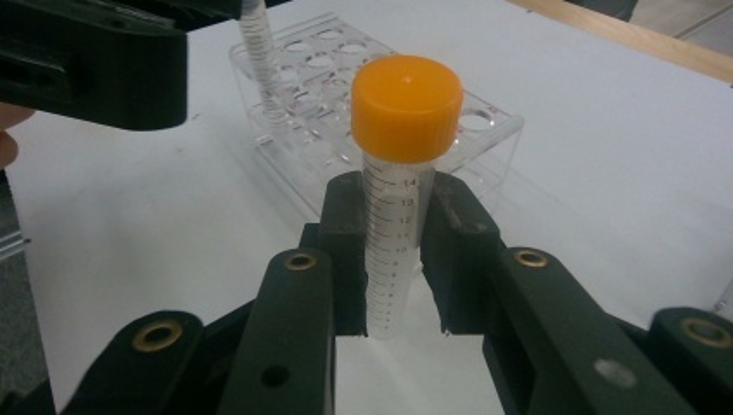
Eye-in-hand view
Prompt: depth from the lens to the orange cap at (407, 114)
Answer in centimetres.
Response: 6.0 cm

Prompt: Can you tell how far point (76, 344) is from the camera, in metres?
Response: 0.183 m

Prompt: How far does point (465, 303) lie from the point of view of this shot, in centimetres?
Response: 8.1 cm

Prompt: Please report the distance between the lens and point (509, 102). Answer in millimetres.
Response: 303 mm

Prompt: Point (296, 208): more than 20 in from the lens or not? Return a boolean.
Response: False

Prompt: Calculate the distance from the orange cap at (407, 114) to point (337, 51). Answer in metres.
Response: 0.186 m

